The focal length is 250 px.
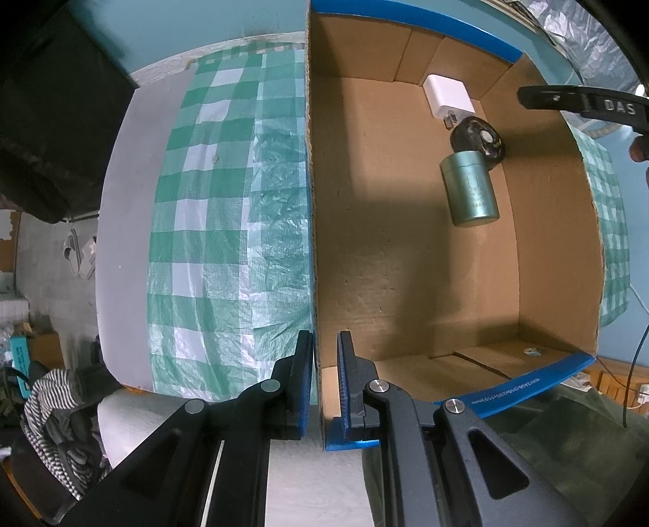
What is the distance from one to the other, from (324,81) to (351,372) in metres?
0.273

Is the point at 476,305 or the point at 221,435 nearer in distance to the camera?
the point at 221,435

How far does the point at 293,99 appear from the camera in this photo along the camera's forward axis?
0.211 meters

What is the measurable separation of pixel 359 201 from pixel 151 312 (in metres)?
0.221

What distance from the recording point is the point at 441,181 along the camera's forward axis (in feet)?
0.688

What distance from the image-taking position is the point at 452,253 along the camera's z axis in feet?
0.679

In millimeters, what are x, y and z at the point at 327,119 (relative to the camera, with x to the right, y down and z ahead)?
(5, -149, 209)

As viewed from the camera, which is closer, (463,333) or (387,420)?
(387,420)

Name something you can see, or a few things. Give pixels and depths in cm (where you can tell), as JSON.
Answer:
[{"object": "green tin", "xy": [473, 191], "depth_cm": 17.2}, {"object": "black fan", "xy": [479, 140], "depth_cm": 18.3}, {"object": "white charger", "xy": [448, 97], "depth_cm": 18.8}, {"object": "cardboard box", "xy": [312, 243]}]

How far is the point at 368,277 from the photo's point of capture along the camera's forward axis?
204mm

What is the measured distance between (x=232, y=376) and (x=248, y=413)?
154 mm

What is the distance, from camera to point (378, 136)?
21.0 cm

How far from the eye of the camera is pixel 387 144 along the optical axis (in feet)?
0.688

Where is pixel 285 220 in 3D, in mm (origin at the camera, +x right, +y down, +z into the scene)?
(-31, -44, 206)

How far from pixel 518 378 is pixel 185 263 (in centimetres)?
27.6

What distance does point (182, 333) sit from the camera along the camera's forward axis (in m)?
0.198

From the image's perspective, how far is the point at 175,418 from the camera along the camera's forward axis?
0.188ft

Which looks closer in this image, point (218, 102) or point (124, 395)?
point (218, 102)
